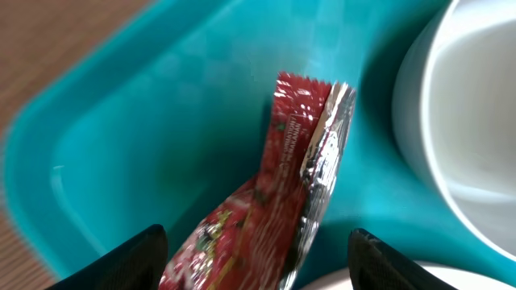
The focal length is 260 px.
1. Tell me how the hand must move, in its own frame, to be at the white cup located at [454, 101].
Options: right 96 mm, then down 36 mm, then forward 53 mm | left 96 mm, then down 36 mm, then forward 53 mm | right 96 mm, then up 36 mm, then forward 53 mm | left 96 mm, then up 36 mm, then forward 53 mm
right 96 mm, then up 36 mm, then forward 53 mm
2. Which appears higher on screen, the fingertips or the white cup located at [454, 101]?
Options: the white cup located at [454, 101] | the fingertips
the white cup located at [454, 101]
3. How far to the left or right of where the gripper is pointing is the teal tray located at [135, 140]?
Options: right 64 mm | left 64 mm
left 64 mm
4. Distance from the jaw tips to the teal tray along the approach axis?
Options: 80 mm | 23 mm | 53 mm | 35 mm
53 mm
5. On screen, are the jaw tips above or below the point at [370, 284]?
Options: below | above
above
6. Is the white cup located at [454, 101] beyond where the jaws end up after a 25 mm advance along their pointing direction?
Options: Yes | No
Yes
